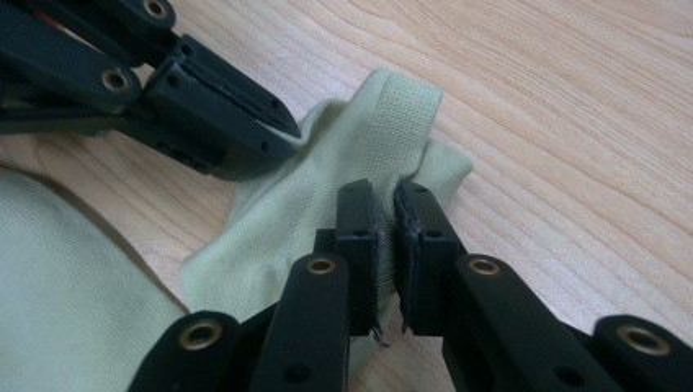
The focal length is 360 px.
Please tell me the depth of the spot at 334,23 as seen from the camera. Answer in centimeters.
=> 15.0 cm.
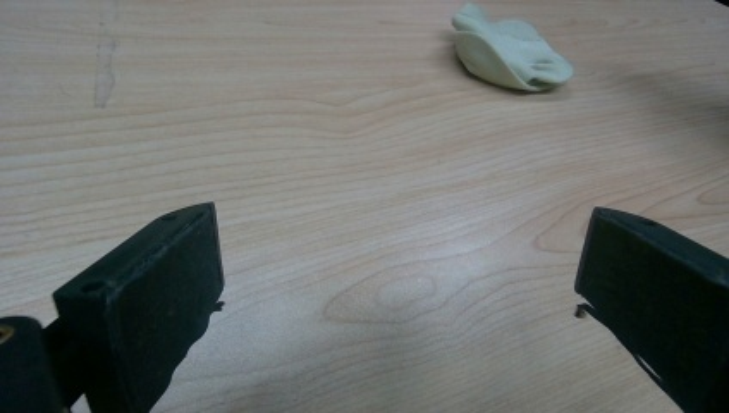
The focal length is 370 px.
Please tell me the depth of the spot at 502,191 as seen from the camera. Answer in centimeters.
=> 18.6 cm.
